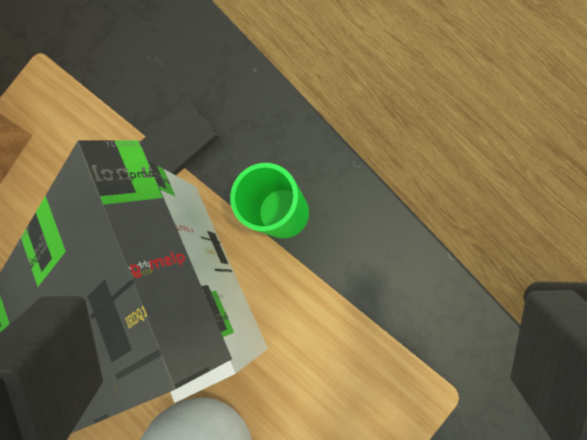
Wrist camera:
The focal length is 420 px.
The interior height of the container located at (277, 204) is 54 mm.
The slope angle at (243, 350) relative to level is 90°.
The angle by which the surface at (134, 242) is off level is 56°.
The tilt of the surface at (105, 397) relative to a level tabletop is 34°.
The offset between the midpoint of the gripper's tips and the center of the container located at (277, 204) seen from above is 69 mm.
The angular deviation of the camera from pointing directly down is 12°.
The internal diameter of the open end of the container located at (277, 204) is 32 mm.
